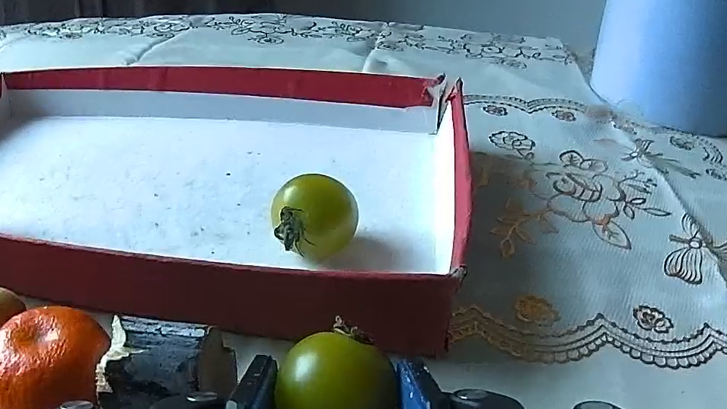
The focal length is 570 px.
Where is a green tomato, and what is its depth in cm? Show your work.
Location: (313, 212)
Edges: (273, 198), (354, 233)
Span in the image = sqrt((354 - 273)**2 + (233 - 198)**2) = 88 px
True span ~ 3.5 cm
Distance from the camera = focal length * true span / span in the image = 570 * 3.5 / 88 = 22.7 cm
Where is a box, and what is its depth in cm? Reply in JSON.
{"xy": [132, 185], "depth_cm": 28.3}
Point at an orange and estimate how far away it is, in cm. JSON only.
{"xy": [38, 364], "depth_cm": 13.9}
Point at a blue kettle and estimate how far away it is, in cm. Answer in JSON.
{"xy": [681, 30], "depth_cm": 37.3}
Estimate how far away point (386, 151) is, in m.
0.32
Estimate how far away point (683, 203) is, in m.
0.29
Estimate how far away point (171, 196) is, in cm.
27.5
